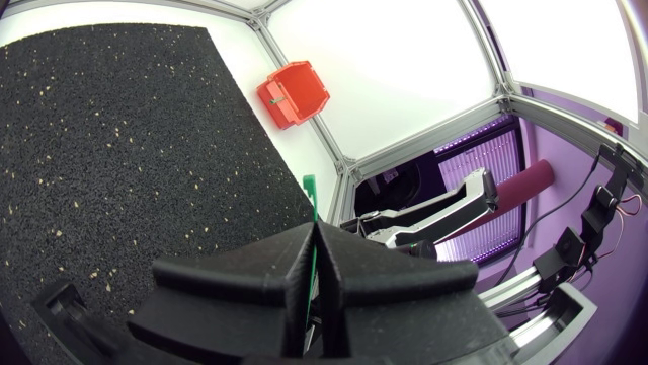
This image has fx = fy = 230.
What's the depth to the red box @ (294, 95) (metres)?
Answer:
Close to 0.735 m.
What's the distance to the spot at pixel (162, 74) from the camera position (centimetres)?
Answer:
Maybe 28.2 cm.
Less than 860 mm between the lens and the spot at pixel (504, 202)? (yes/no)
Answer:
no
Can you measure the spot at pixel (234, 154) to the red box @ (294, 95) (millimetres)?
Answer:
Close to 420 mm.
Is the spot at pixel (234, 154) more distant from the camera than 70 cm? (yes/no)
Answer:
no
